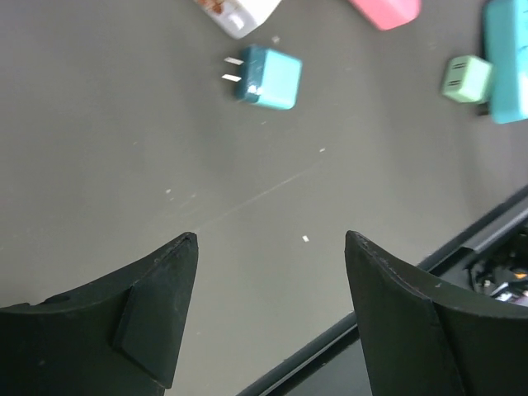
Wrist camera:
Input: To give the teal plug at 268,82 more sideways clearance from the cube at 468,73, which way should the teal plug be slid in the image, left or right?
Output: left
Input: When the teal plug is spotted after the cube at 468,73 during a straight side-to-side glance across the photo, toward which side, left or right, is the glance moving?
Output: left
